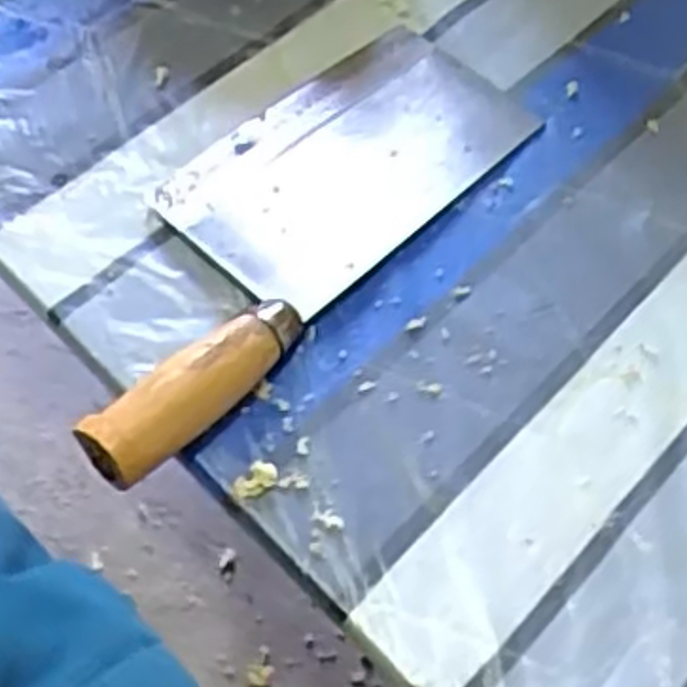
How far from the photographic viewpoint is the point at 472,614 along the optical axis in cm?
42.9

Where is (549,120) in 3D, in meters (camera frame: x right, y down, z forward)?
(0.103, -0.112, 0.552)

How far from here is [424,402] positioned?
0.471m

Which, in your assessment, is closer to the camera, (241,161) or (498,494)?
(498,494)

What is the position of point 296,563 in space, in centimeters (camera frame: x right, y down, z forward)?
(-1.9, 8.4, 43.6)

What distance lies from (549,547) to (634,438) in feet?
0.209

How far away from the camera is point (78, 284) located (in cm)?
47.9

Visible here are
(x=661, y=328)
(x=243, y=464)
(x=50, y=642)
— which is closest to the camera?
(x=50, y=642)

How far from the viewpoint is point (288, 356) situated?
467mm

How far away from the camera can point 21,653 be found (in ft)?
1.011

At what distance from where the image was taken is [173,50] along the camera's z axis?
0.544 m

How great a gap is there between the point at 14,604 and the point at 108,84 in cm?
29.7

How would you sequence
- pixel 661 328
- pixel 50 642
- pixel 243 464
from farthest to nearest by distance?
pixel 661 328 → pixel 243 464 → pixel 50 642

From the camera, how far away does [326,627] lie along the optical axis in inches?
32.49

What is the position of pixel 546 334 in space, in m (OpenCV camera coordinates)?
(0.088, -0.005, 0.492)

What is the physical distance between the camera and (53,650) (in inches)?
12.30

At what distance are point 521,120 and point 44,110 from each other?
23.5 centimetres

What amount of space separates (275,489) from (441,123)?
20.5 centimetres

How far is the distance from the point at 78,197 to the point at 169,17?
12.2 cm

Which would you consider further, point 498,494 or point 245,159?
point 245,159

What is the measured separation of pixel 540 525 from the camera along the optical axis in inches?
17.66

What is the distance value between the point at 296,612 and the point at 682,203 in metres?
0.443

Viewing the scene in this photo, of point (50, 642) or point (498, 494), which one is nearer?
point (50, 642)
